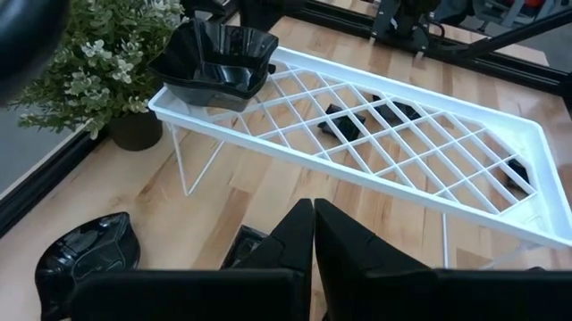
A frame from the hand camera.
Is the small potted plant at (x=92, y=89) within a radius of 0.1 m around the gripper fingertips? No.
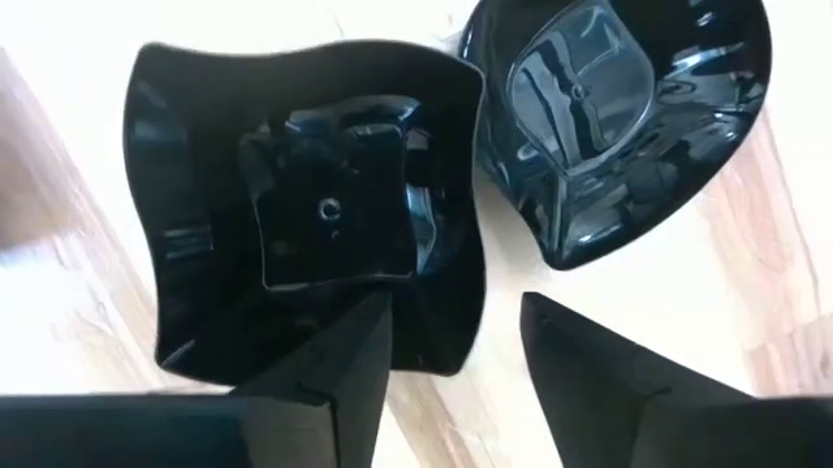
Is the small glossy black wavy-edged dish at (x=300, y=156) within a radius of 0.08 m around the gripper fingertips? Yes.
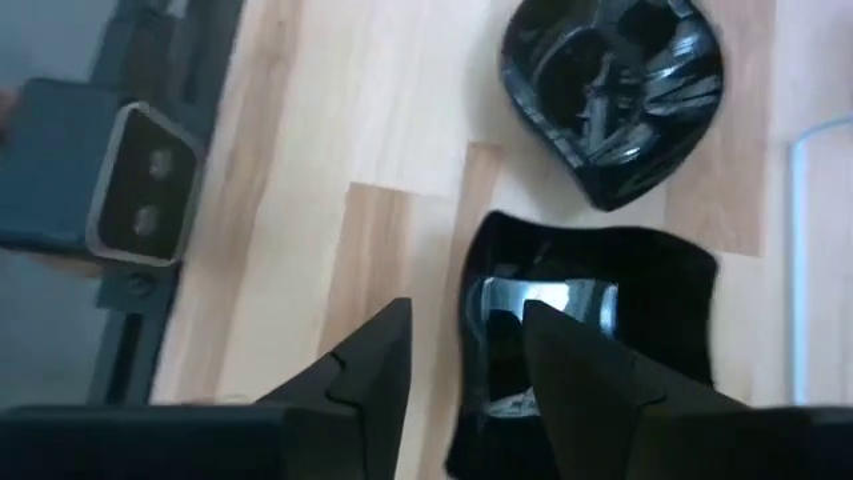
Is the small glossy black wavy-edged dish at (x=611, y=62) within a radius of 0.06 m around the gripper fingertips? No.
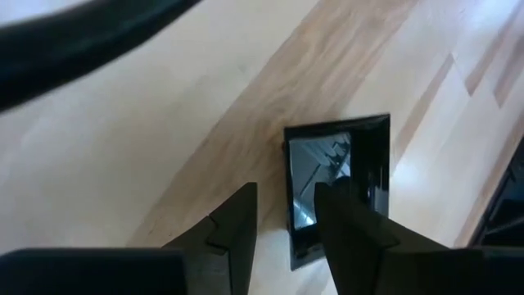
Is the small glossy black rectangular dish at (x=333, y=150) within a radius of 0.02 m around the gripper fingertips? No.
